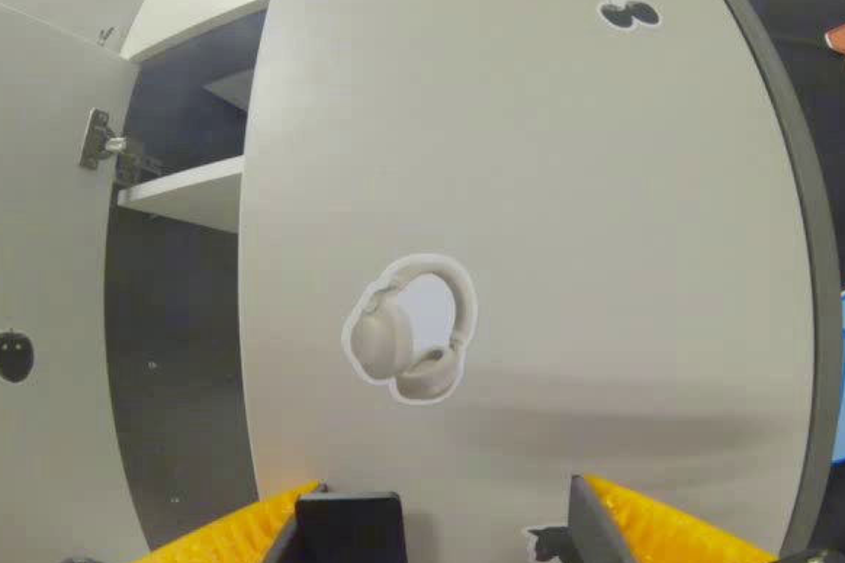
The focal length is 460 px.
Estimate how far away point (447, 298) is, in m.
0.173
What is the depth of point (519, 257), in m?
0.175
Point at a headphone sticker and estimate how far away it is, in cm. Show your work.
Position in the image: (408, 366)
Opposite edges: (362, 292), (467, 354)
Span in the image = √((467 − 362)² + (354 − 292)²) = 122 px
Actual span ≈ 4.7 cm
Depth = focal length × actual span ÷ span in the image = 460 × 4.7 ÷ 122 = 17.7 cm
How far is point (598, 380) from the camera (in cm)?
16.9
